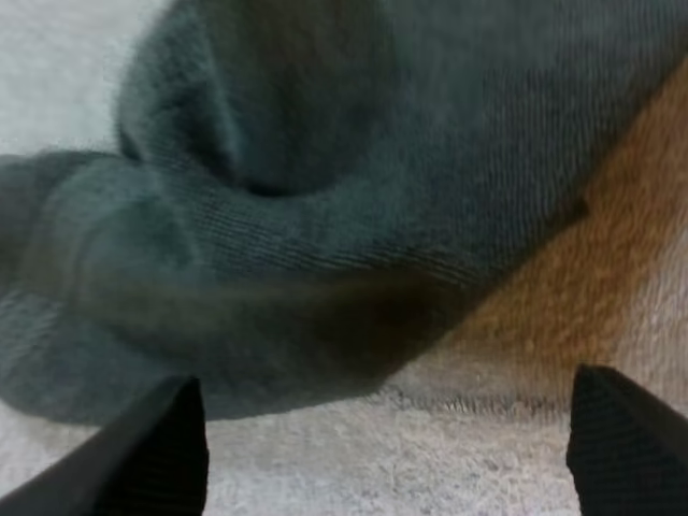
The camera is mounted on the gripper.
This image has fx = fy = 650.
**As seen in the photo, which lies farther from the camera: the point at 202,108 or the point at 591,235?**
point at 591,235

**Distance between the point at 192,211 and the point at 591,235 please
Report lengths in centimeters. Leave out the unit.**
14.2

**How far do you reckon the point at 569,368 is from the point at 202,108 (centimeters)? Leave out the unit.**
15.2

